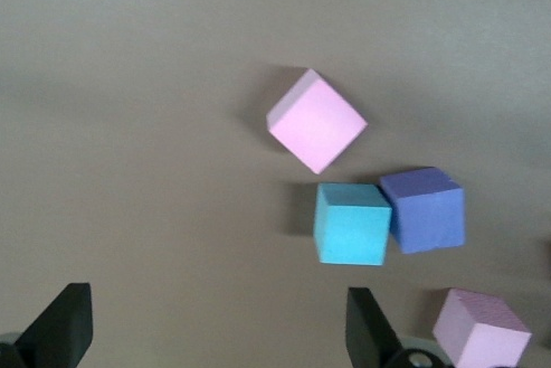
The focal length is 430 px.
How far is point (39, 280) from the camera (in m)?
0.49
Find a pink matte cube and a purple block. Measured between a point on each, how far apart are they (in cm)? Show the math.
Pink matte cube: at (314, 122), depth ≈ 37.7 cm
Purple block: at (426, 198), depth ≈ 39.7 cm
Gap across the image ≈ 12.6 cm
Depth gap = 39.7 − 37.7 = 2.0 cm
Distance = √(gap across the image² + depth gap²) = √(12.6² + 2.0²) = 12.8 cm
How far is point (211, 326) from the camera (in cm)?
51.0
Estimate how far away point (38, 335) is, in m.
0.12
